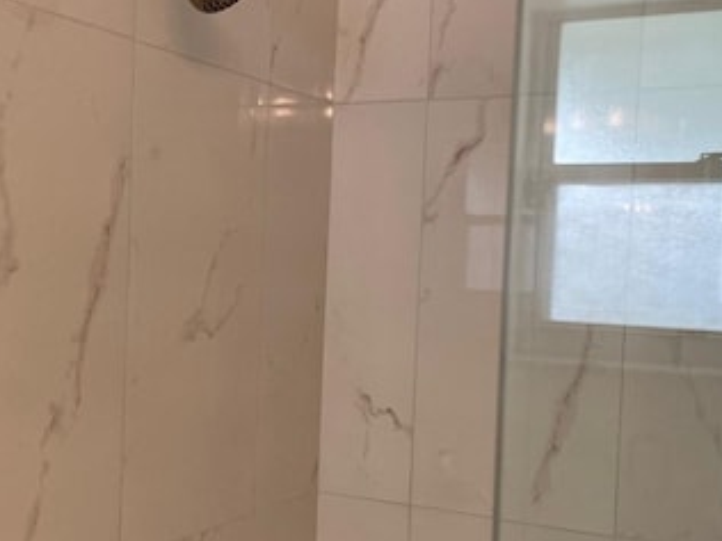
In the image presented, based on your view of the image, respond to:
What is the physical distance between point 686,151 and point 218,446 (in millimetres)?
719

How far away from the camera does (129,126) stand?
3.99 ft

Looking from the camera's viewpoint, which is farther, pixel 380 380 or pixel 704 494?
pixel 380 380

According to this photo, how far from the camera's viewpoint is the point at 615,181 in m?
1.28

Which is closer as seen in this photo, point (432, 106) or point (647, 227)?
point (647, 227)

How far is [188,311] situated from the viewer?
1344mm

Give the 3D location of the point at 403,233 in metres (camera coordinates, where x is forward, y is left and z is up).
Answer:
(1.65, -0.07, 0.06)

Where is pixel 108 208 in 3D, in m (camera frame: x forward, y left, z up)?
(1.18, 0.29, 0.07)

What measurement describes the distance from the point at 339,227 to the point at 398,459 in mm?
390

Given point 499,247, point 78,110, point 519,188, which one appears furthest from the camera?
point 499,247

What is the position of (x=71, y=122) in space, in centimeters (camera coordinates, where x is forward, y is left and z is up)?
(112, 32, 16)

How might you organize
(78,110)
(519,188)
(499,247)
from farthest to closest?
(499,247)
(519,188)
(78,110)

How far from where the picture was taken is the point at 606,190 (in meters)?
1.28

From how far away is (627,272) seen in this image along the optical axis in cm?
129

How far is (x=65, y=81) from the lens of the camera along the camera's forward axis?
111 centimetres

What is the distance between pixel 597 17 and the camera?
1.28 metres

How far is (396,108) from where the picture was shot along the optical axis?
1.66m

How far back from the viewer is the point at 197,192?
135cm

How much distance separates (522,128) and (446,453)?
0.55 metres

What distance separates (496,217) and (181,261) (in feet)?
1.69

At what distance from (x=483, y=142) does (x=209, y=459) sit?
24.9 inches

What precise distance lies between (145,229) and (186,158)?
0.42 ft

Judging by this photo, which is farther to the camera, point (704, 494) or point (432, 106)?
point (432, 106)
